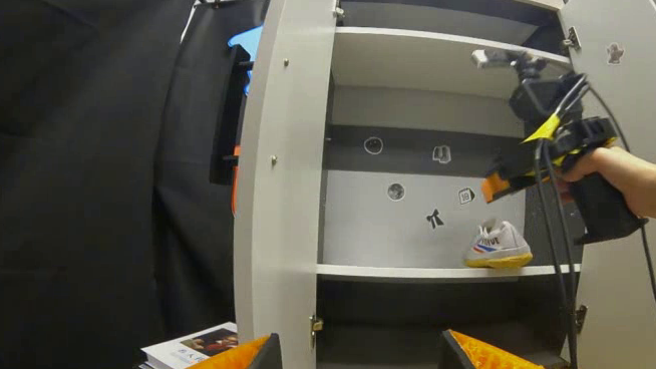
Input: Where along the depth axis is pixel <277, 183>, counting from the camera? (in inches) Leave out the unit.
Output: 10.2
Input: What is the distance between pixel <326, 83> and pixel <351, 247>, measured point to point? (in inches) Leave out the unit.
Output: 17.0
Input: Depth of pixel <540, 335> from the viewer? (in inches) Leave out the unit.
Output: 18.0
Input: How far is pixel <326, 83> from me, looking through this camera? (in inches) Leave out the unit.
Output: 18.0
